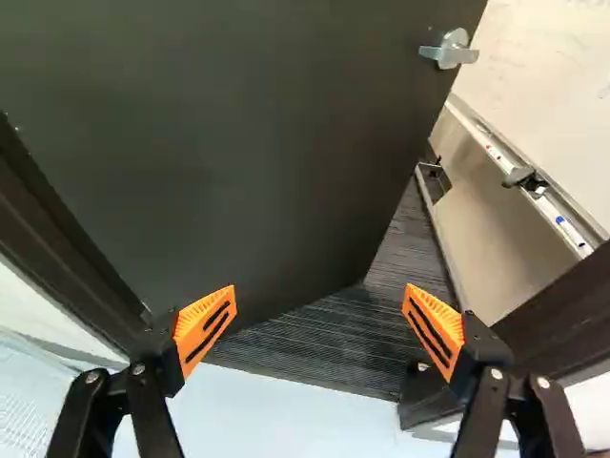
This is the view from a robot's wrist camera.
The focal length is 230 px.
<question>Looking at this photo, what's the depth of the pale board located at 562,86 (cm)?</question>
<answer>73.5 cm</answer>
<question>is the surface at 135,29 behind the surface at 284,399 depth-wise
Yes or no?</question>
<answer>no</answer>
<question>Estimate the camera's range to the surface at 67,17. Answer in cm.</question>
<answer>25.8 cm</answer>
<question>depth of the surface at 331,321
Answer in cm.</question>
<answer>108.2 cm</answer>
